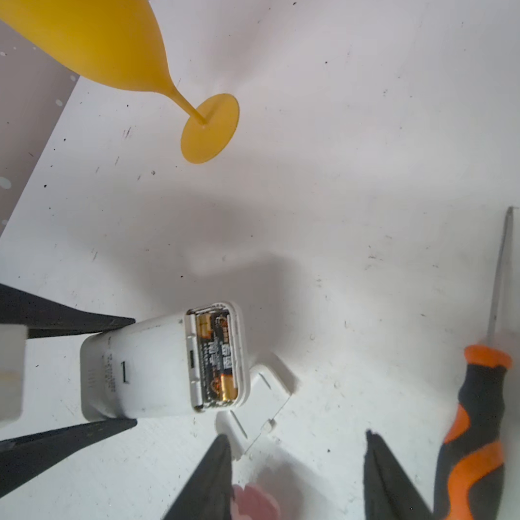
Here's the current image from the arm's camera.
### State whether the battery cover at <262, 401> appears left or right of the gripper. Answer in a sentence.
With the gripper as reference, the battery cover at <262, 401> sits to the left.

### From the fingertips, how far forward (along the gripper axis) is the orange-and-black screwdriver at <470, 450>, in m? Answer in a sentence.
The approach-axis offset between the TCP and the orange-and-black screwdriver at <470, 450> is 0.028 m.

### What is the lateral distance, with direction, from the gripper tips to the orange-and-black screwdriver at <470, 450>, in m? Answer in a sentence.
The side-to-side move that centers the gripper on the orange-and-black screwdriver at <470, 450> is 0.075 m right.

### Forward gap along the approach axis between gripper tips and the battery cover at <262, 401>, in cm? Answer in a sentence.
The axial distance from the jaws to the battery cover at <262, 401> is 9.0 cm.

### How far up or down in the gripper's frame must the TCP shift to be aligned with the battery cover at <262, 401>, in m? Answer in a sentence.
In gripper coordinates, the vertical correction needed to align with the battery cover at <262, 401> is 0.083 m down.

